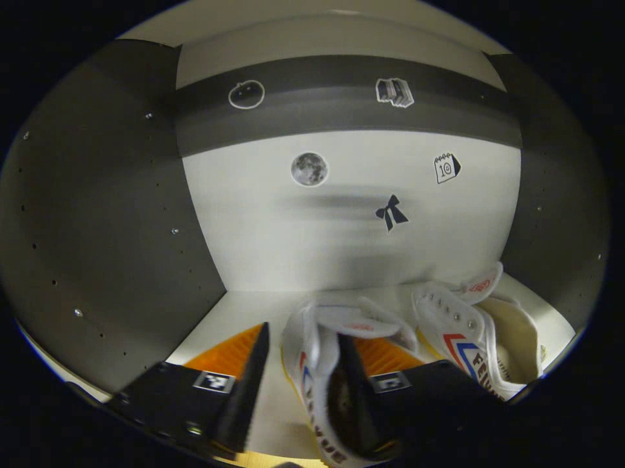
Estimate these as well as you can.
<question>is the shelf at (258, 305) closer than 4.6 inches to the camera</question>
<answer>no</answer>
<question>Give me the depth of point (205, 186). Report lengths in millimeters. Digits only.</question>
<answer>218</answer>
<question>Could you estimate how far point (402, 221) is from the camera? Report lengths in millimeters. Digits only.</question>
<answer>233</answer>
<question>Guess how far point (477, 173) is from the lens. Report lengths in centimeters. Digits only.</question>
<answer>19.8</answer>
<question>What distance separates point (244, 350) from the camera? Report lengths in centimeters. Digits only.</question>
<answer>10.3</answer>
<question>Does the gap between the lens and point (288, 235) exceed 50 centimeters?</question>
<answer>no</answer>
